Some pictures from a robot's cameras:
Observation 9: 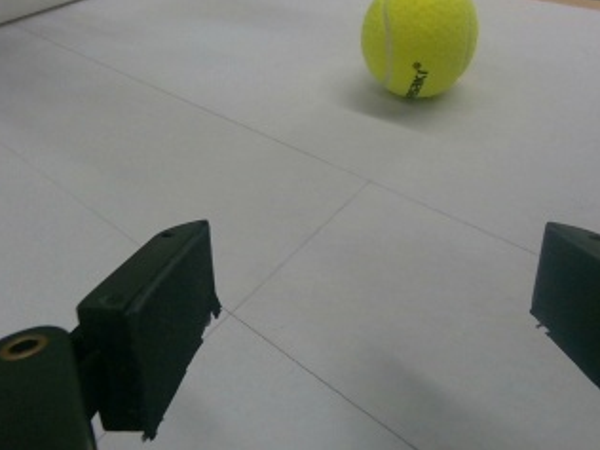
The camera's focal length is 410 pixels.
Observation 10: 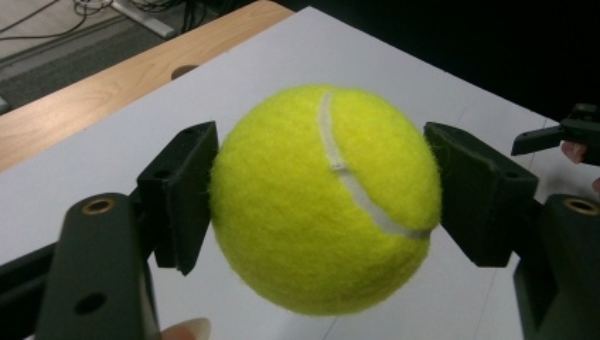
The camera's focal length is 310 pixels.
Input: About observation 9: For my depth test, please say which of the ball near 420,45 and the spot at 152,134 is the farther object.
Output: The spot at 152,134
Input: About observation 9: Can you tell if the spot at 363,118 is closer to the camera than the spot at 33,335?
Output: No
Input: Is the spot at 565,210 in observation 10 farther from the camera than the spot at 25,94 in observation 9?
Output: No
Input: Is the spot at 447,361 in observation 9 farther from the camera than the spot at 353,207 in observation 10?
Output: Yes
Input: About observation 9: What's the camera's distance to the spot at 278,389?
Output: Approx. 13.4 centimeters
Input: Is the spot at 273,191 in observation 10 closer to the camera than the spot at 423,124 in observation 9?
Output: Yes
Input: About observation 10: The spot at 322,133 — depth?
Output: Approx. 7.6 centimeters
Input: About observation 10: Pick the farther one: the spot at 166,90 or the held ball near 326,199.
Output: The spot at 166,90
